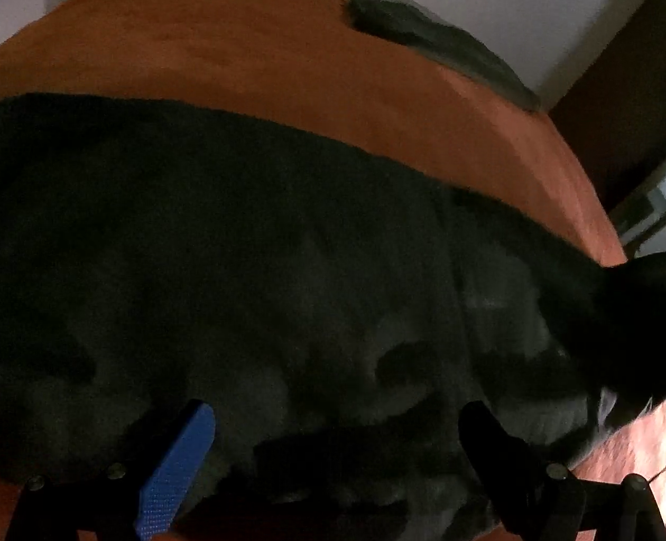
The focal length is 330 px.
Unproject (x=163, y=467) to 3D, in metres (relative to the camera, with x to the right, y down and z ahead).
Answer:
(-0.046, 0.051, 0.067)

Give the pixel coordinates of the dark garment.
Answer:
[244,291]

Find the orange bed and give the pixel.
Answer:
(232, 59)

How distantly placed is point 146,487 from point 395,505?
13.6cm

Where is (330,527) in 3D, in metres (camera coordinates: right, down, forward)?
(-0.002, 0.131, 0.129)

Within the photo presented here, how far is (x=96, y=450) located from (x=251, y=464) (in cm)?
7.5

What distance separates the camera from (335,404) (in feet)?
0.512

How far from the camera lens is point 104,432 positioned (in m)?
0.104

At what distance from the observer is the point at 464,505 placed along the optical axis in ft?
0.492

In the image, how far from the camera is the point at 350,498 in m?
0.135

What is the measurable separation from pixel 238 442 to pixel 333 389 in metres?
0.055

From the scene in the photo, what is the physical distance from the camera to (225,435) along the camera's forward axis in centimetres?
13.1

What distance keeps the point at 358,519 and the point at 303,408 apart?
0.223ft

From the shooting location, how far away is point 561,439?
18.7cm

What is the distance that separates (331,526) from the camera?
0.130m

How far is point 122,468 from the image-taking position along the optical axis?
0.062 m
